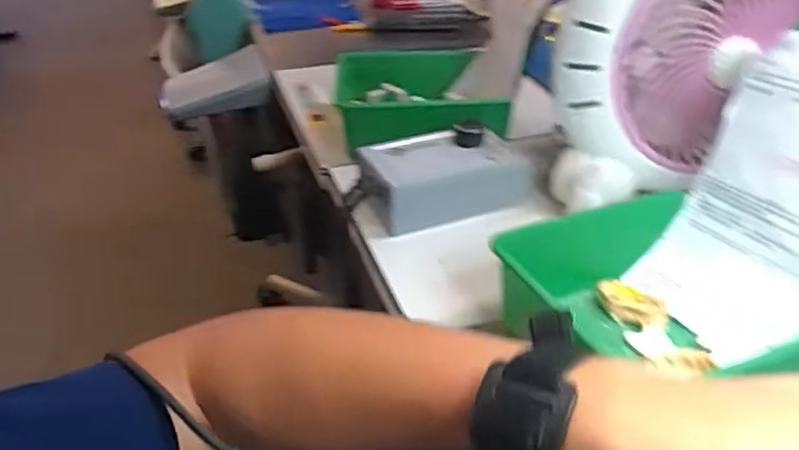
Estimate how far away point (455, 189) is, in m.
0.570
